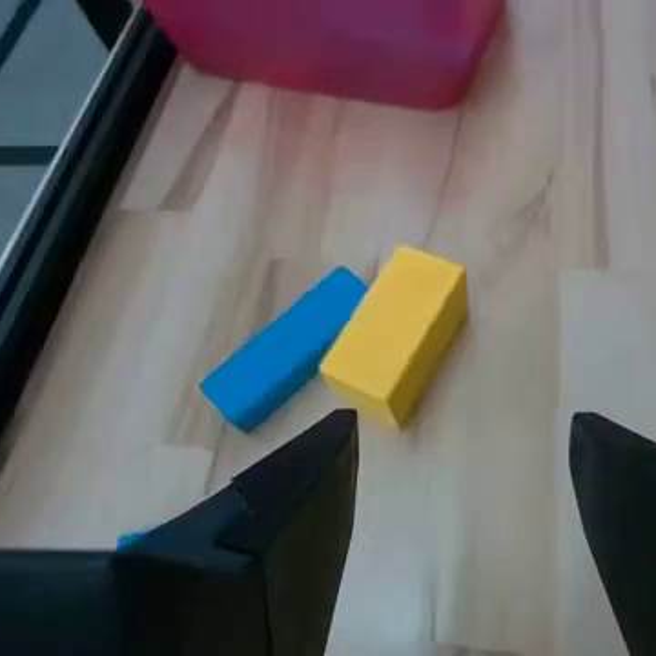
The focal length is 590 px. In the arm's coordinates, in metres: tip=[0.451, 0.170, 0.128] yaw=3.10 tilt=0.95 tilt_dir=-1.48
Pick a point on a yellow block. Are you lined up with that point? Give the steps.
Yellow block: pixel (394, 336)
Going straight down, the gripper lands at: (505, 568)
Error right in the picture ≈ -0.032 m
Error up in the picture ≈ 0.074 m
Picture right, in the arm's axes = (cos(yaw), sin(yaw)) = (cos(3.10), sin(3.10)) = (-0.999, 0.042)
Picture up, in the arm's axes = (-sin(yaw), cos(yaw)) = (-0.042, -0.999)
Move = error right × picture right + error up × picture up = -0.032 × (-0.999, 0.042) + 0.074 × (-0.042, -0.999) = (0.029, -0.075) m
Target = tip + move = (0.451, 0.170) + (0.029, -0.075) = (0.480, 0.095) m
Distance to move = √(0.029² + (-0.075)²) = 0.080 m
Lined up (within 0.02 m)? 0.080 ≥ 0.02, so no
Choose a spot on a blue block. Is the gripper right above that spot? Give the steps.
Blue block: pixel (287, 347)
Going straight down, the gripper lands at: (505, 568)
Error right in the picture ≈ -0.078 m
Error up in the picture ≈ 0.080 m
Picture right, in the arm's axes = (cos(yaw), sin(yaw)) = (cos(3.10), sin(3.10)) = (-0.999, 0.042)
Picture up, in the arm's axes = (-sin(yaw), cos(yaw)) = (-0.042, -0.999)
Move = error right × picture right + error up × picture up = -0.078 × (-0.999, 0.042) + 0.080 × (-0.042, -0.999) = (0.075, -0.083) m
Target = tip + move = (0.451, 0.170) + (0.075, -0.083) = (0.526, 0.087) m
Distance to move = √(0.075² + (-0.083)²) = 0.112 m
Lined up (within 0.02 m)? 0.112 ≥ 0.02, so no
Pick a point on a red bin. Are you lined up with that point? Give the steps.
Red bin: pixel (327, 42)
Going straight down, the gripper lands at: (505, 568)
Error right in the picture ≈ -0.064 m
Error up in the picture ≈ 0.234 m
Picture right, in the arm's axes = (cos(yaw), sin(yaw)) = (cos(3.10), sin(3.10)) = (-0.999, 0.042)
Picture up, in the arm's axes = (-sin(yaw), cos(yaw)) = (-0.042, -0.999)
Move = error right × picture right + error up × picture up = -0.064 × (-0.999, 0.042) + 0.234 × (-0.042, -0.999) = (0.054, -0.236) m
Target = tip + move = (0.451, 0.170) + (0.054, -0.236) = (0.505, -0.066) m
Distance to move = √(0.054² + (-0.236)²) = 0.242 m
Lined up (within 0.02 m)? 0.242 ≥ 0.02, so no
